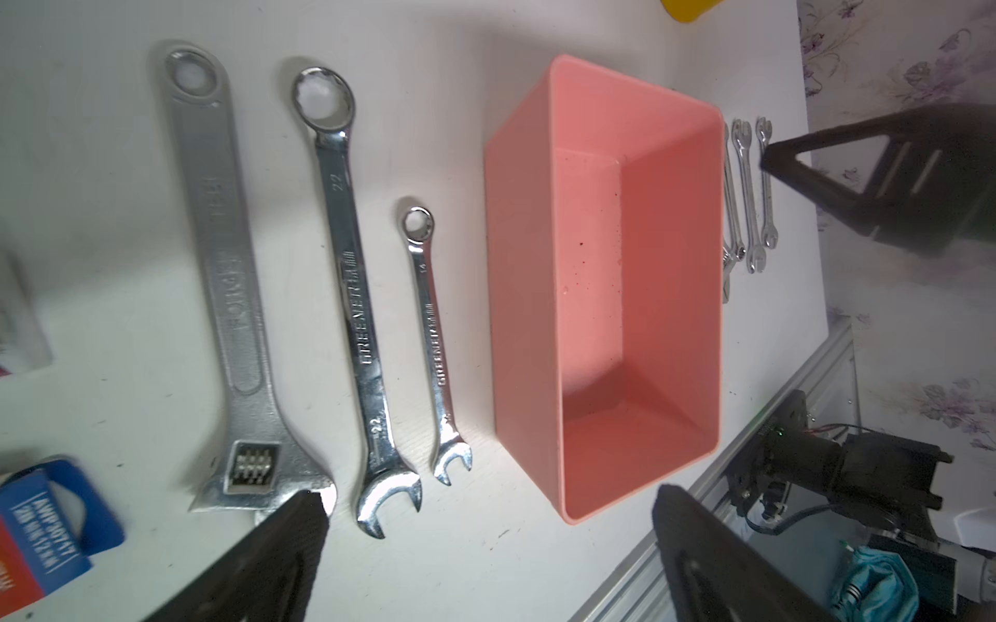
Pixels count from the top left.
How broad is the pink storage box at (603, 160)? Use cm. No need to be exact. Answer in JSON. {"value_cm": 17}
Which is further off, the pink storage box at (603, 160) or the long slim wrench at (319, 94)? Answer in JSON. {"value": "pink storage box"}
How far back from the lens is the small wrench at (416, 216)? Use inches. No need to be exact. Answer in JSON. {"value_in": 9}
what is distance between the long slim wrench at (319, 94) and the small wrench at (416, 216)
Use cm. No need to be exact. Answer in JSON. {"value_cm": 8}
